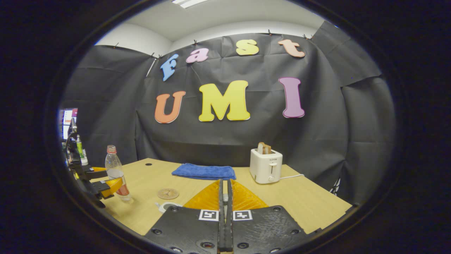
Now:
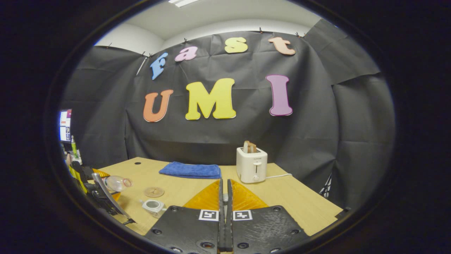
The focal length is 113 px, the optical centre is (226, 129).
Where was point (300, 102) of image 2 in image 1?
[311, 104]
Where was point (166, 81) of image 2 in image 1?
[177, 83]
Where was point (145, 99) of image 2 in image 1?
[156, 100]
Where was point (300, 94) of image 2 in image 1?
[311, 96]
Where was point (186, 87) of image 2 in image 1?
[200, 89]
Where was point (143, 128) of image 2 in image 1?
[155, 129]
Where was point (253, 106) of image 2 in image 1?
[267, 108]
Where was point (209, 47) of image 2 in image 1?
[220, 49]
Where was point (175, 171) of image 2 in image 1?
[188, 173]
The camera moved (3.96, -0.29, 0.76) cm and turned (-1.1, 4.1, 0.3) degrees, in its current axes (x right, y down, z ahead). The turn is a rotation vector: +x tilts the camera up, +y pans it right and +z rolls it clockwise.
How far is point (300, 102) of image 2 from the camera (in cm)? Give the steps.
In image 1: (311, 104)
Lens distortion: too large to triangulate
Estimated depth ~ 57.0 cm
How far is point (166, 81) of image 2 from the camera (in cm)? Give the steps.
In image 1: (177, 83)
Lens distortion: too large to triangulate
Estimated depth ~ 83.6 cm
